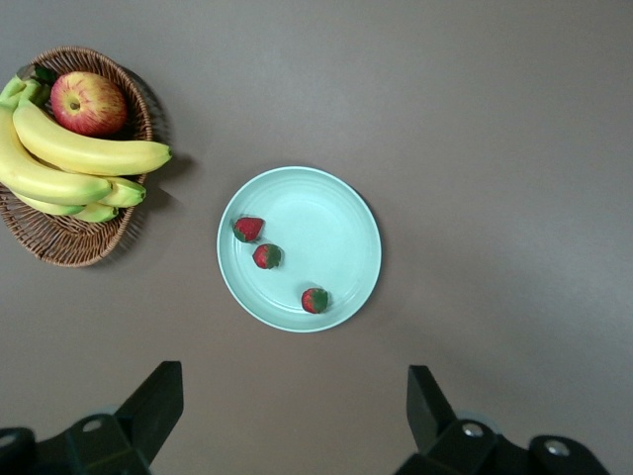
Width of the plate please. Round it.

20 centimeters

